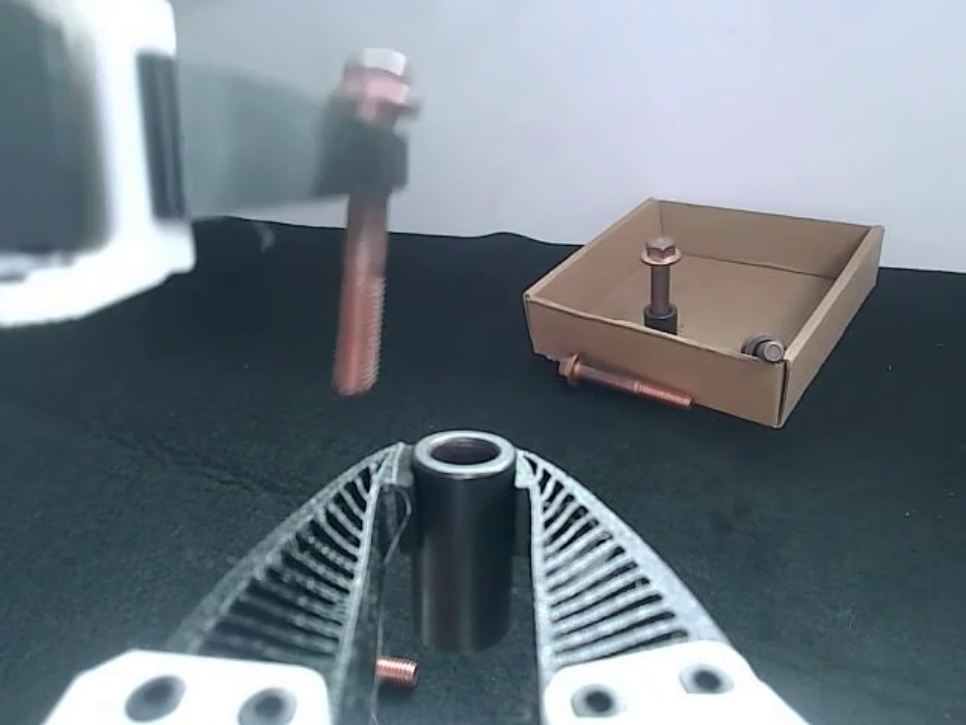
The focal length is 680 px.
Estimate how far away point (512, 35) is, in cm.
54.9
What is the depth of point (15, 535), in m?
0.37
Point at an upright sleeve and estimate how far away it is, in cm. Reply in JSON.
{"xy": [464, 561], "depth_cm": 12.6}
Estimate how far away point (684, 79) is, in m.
0.51
